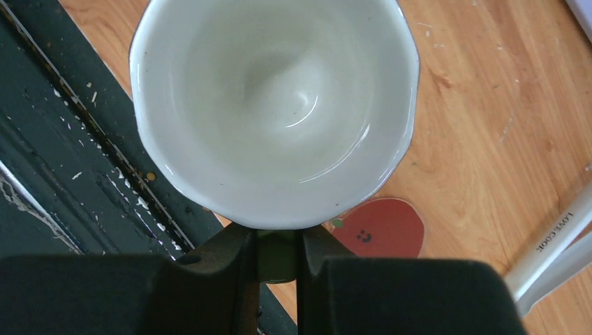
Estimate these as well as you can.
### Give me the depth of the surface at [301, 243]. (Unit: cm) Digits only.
9.1

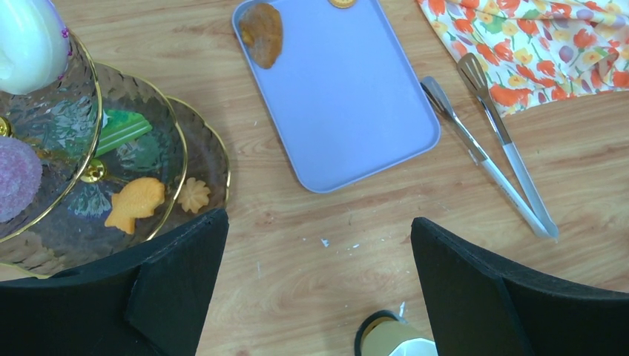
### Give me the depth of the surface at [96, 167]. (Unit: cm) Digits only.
30.4

